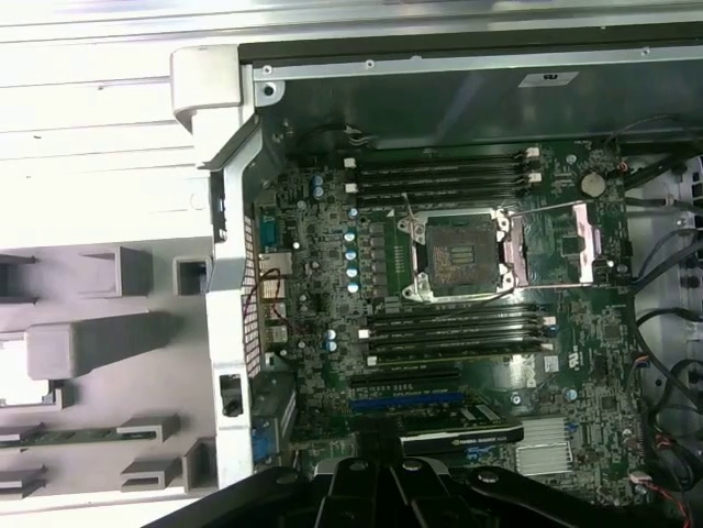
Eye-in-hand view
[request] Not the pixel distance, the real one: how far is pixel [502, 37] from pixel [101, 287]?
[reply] 349 mm
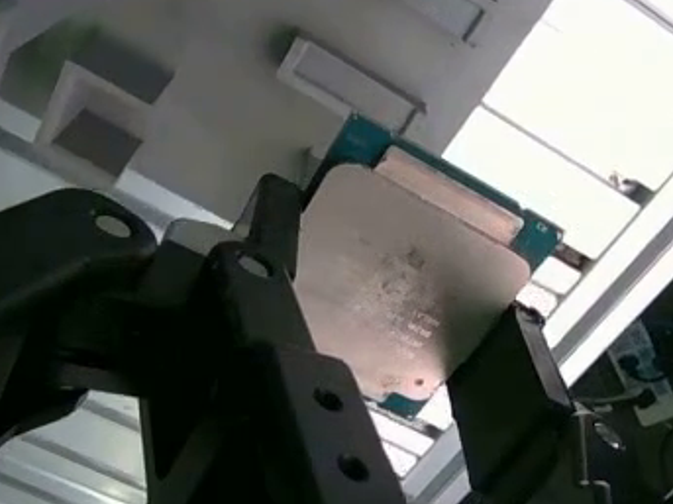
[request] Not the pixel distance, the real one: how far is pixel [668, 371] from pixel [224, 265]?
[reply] 1386 mm
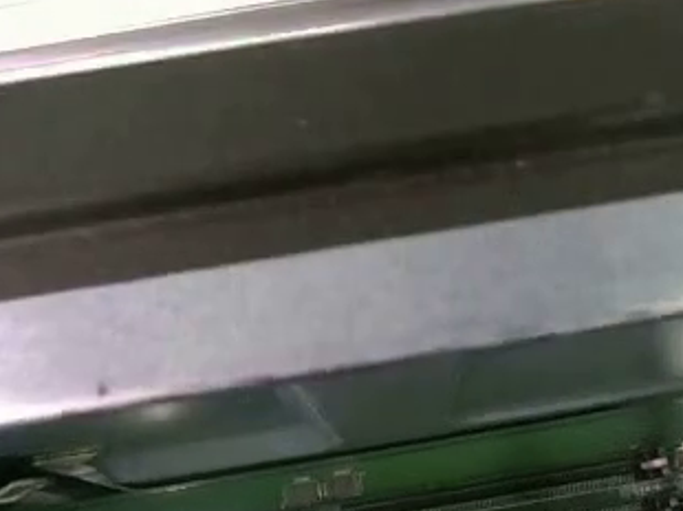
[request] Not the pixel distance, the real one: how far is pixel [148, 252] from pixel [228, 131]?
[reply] 8 mm
